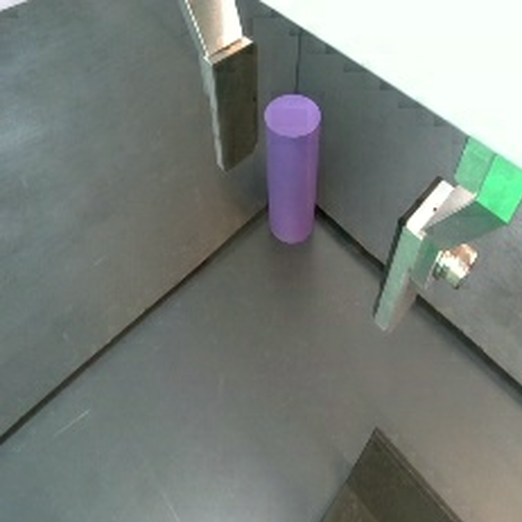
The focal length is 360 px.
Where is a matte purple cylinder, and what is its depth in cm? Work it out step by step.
Location: (294, 166)
Endpoints: (267, 169), (317, 169)
Apparent size = 317 − 267 = 50 px
Real size ≈ 4.6 cm
Distance = focal length × real size / apparent size = 360 × 4.6 / 50 = 33.1 cm
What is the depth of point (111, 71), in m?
0.309
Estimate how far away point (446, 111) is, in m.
0.072
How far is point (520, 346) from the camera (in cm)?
29.3
